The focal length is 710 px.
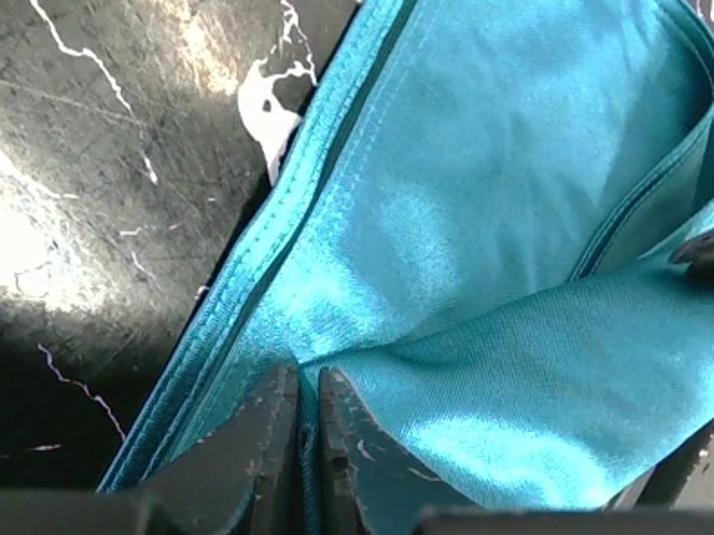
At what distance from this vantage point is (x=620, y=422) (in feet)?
0.568

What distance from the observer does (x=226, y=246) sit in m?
0.140

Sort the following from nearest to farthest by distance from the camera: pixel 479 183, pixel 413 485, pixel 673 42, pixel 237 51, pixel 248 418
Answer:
1. pixel 413 485
2. pixel 248 418
3. pixel 237 51
4. pixel 479 183
5. pixel 673 42

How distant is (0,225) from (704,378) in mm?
168

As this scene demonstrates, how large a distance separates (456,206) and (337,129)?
0.042 meters

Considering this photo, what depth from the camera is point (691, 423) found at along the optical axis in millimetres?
187

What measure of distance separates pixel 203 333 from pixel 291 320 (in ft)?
0.069

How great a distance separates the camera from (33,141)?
11.3 centimetres

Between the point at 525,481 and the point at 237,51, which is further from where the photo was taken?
the point at 525,481

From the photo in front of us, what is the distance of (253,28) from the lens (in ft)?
0.454

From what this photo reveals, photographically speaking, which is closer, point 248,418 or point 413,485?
point 413,485

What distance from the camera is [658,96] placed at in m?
0.234

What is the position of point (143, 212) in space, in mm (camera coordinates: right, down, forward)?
(-39, -10, 127)

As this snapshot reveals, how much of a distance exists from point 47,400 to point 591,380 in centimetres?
12.2

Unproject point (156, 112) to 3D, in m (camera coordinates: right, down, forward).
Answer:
(-0.037, -0.028, 0.127)

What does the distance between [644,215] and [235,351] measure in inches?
5.91

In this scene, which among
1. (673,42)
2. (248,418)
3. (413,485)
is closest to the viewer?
(413,485)

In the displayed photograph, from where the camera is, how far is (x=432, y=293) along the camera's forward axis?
17.6 cm

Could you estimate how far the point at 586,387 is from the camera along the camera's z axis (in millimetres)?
171

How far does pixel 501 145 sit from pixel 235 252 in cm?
8.3

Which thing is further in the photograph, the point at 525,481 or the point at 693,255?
the point at 693,255

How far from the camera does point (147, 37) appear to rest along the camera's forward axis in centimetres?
12.4

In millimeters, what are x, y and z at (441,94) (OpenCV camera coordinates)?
(20, -42, 173)
